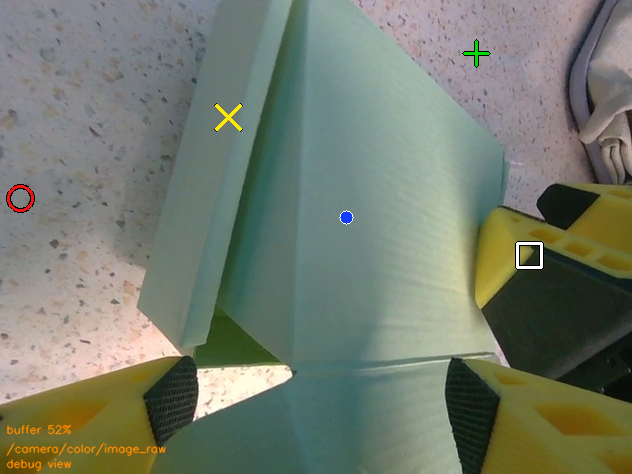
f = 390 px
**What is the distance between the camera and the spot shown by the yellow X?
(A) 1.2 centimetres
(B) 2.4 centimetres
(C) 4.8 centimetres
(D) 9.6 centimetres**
D

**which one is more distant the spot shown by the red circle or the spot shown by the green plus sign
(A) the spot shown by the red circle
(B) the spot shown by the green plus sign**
B

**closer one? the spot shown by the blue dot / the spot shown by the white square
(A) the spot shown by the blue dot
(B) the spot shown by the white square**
A

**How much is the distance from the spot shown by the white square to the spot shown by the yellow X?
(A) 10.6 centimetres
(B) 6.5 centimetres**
A

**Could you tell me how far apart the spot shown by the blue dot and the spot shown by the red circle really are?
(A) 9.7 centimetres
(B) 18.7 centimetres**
A

